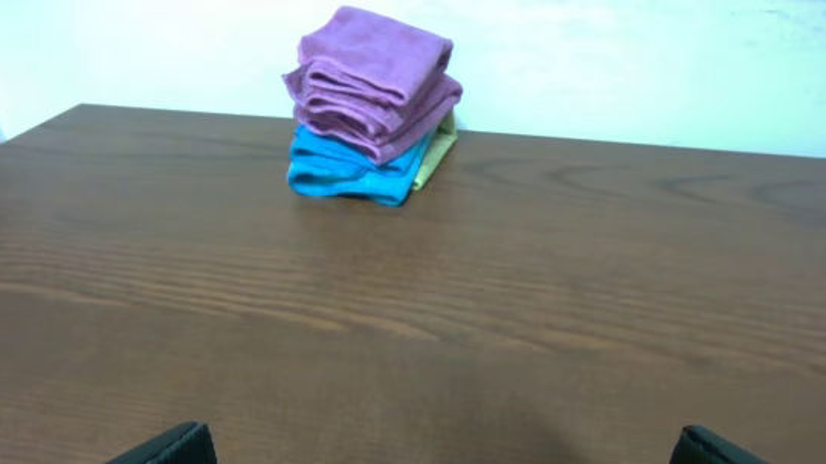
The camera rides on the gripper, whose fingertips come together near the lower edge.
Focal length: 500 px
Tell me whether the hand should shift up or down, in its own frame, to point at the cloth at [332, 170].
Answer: down
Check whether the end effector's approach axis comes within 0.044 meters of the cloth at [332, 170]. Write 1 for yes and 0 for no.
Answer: 0
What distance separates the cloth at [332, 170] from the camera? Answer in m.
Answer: approx. 0.454 meters
